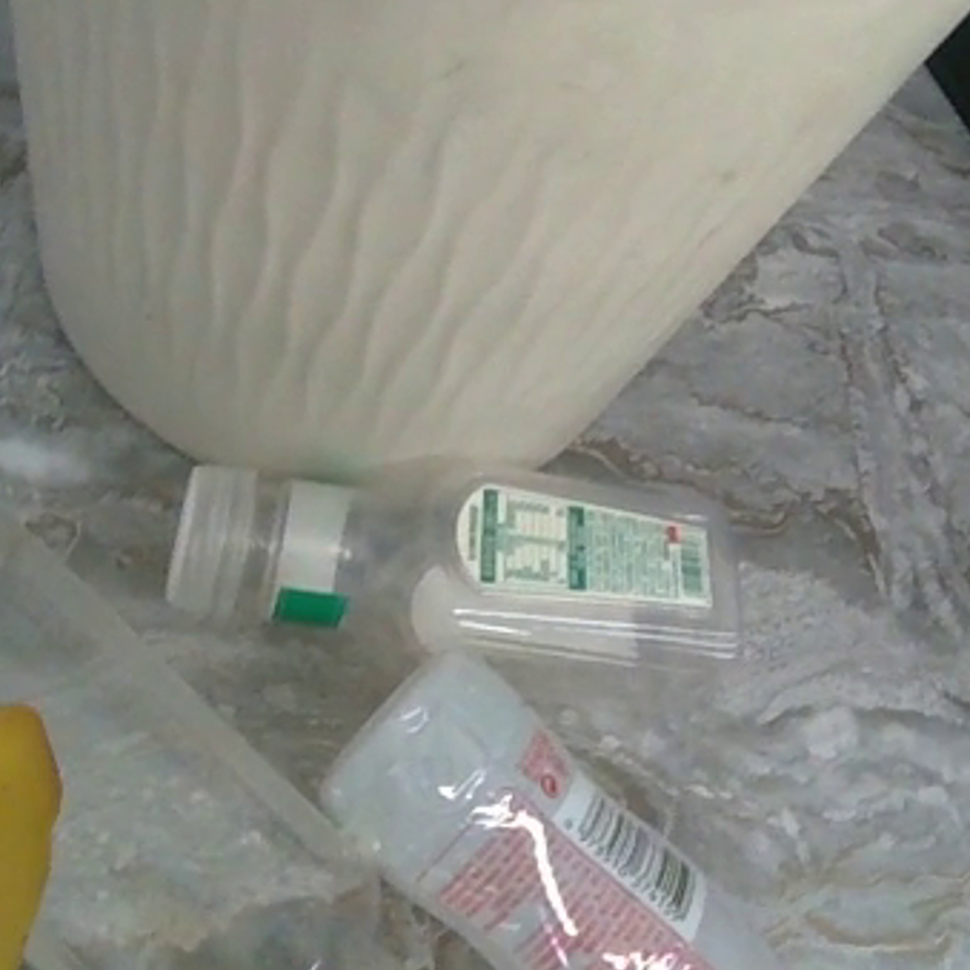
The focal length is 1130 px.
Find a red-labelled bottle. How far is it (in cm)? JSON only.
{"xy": [562, 851], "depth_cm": 27.4}
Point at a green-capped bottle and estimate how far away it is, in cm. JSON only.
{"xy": [510, 565], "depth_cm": 31.1}
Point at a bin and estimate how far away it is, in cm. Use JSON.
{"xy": [396, 198], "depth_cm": 22.9}
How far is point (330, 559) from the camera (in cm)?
30.8
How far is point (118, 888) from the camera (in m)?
0.28
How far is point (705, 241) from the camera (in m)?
0.27
